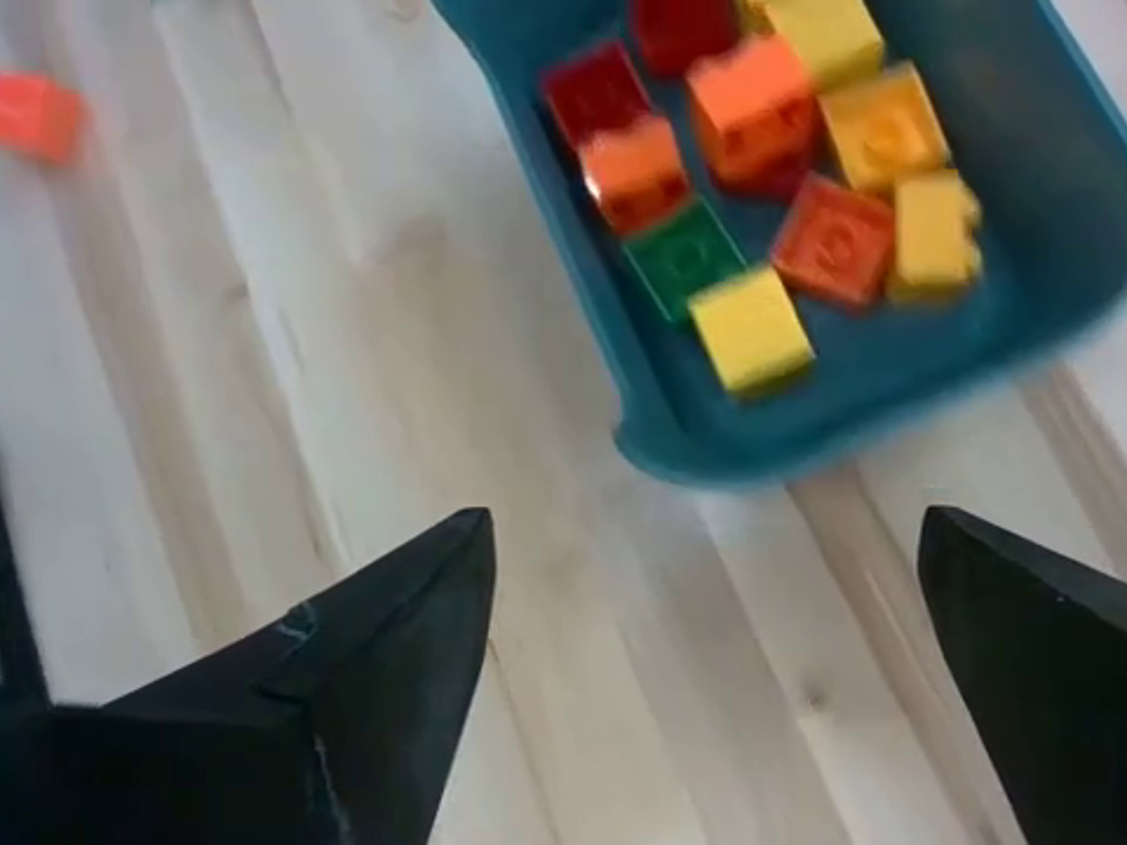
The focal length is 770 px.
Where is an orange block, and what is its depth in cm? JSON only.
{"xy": [29, 116], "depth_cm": 32.7}
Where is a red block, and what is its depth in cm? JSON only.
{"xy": [592, 85], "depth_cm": 27.0}
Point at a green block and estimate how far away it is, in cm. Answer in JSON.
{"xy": [686, 257], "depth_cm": 26.1}
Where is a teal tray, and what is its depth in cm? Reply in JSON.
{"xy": [1050, 160], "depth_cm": 20.8}
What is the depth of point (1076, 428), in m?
0.25
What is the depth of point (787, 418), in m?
0.26
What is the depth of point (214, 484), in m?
0.31
